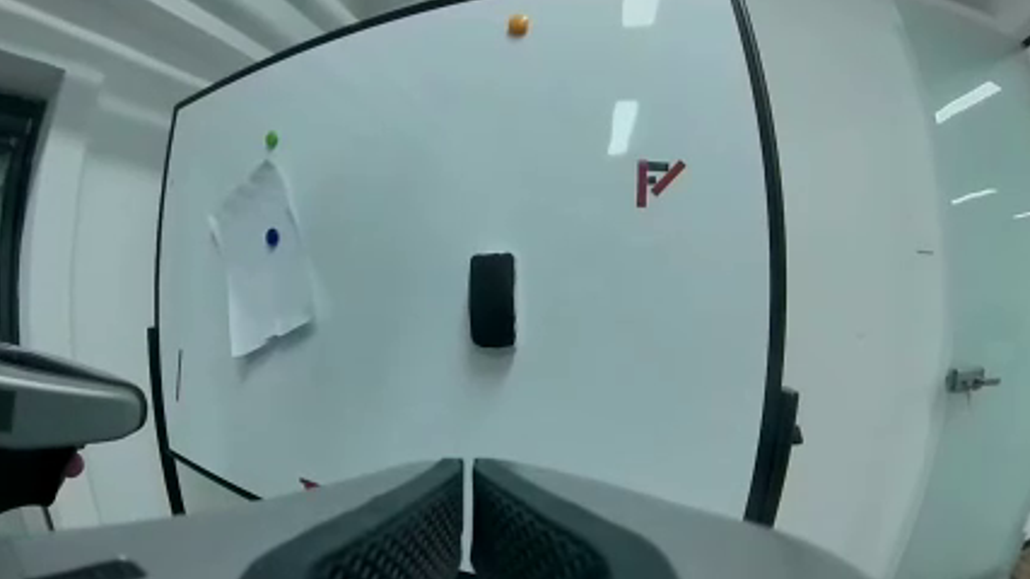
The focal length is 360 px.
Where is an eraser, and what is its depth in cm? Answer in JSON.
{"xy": [493, 300], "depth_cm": 42.5}
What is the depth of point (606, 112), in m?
0.42
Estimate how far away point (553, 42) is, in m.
0.45
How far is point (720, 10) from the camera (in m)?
0.37
